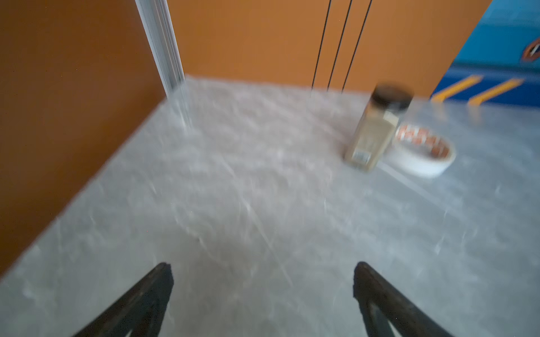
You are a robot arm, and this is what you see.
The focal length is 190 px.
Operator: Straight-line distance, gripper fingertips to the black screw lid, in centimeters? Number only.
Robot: 23.3
